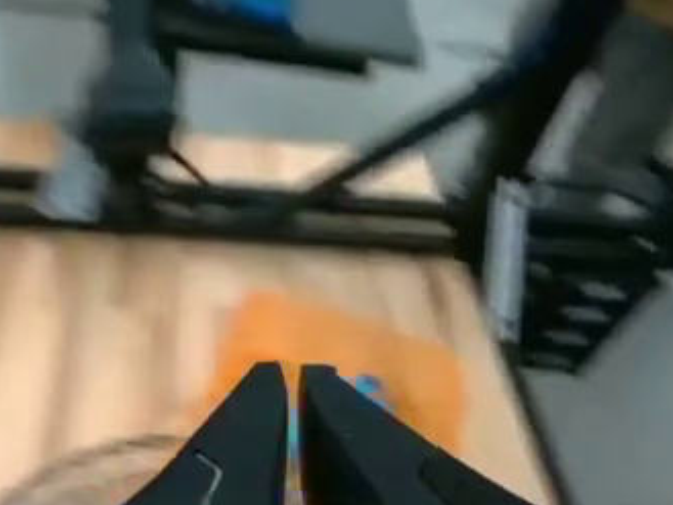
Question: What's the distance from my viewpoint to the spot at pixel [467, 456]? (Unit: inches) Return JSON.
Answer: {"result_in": 22.0}

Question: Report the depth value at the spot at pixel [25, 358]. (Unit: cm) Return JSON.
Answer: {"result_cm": 51.6}

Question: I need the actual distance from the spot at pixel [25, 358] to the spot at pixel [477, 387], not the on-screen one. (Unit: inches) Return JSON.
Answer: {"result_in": 15.6}

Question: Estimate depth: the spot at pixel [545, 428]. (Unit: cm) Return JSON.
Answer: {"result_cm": 59.9}

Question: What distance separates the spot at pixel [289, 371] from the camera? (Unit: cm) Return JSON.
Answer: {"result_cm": 56.8}

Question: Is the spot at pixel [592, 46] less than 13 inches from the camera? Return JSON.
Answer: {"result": false}

